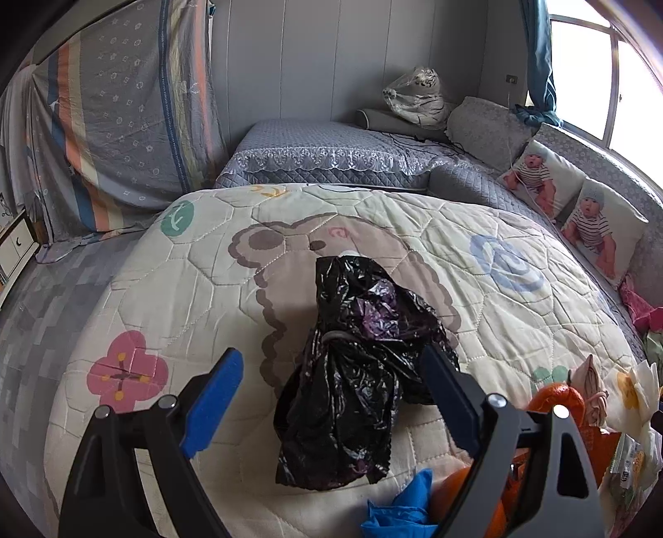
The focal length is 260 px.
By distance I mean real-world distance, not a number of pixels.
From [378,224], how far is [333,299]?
0.601 feet

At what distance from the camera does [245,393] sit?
0.15 m

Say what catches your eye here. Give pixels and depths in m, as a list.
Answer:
- cream patterned quilt (206, 298): 0.204 m
- crumpled black plastic bag (352, 372): 0.119 m

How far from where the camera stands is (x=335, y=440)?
9.6 cm

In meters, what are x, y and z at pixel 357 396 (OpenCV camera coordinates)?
(0.012, 0.054, 0.110)

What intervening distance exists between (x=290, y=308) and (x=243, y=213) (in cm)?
16.6

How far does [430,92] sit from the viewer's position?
1397 millimetres

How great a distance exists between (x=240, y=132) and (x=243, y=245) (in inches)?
73.11

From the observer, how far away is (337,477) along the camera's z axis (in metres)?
0.08

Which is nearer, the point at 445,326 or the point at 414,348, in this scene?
the point at 414,348

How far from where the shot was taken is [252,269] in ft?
0.76

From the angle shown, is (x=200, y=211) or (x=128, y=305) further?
(x=200, y=211)

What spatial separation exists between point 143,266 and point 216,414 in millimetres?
233

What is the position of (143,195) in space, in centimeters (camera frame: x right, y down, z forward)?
(-122.9, -56.6, 125.6)

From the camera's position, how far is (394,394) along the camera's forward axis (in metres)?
0.11

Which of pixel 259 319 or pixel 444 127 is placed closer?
pixel 259 319

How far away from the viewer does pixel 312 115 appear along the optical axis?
165.3 cm

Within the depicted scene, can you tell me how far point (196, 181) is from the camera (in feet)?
4.34
